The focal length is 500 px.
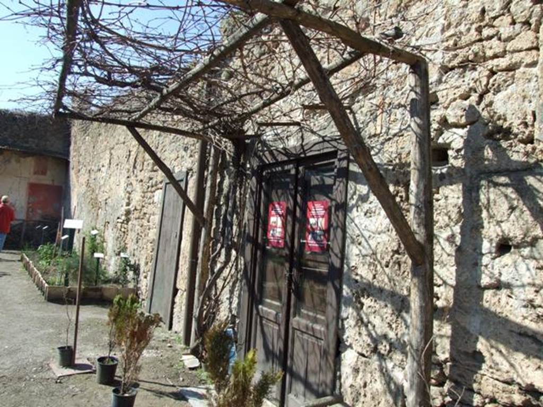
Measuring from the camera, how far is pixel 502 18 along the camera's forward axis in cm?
251

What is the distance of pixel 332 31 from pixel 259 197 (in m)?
2.50

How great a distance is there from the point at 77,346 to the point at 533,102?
197 inches

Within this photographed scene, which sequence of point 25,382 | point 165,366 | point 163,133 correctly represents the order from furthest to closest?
point 163,133
point 165,366
point 25,382

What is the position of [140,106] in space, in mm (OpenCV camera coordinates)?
(-1260, -929, 4801)

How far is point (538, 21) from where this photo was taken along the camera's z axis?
234 cm

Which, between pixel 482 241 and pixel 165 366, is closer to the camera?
pixel 482 241

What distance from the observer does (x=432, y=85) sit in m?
2.84

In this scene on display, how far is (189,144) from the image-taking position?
6.62 meters

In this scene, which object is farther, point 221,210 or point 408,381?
point 221,210

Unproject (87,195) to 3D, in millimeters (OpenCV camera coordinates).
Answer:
(-4599, -192, 12516)

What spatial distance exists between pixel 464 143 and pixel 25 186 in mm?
16313

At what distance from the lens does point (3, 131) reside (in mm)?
16125

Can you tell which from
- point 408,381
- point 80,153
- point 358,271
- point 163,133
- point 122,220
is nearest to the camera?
point 408,381

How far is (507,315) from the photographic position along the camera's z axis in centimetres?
231

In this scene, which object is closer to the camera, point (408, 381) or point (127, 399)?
point (408, 381)

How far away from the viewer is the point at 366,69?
3314 mm

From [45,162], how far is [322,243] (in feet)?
49.8

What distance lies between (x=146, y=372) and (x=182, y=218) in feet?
7.28

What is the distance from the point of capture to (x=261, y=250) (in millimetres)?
4676

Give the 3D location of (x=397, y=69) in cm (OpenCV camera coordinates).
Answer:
(81, -86, 321)

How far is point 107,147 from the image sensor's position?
36.1 feet

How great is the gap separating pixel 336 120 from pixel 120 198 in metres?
7.71
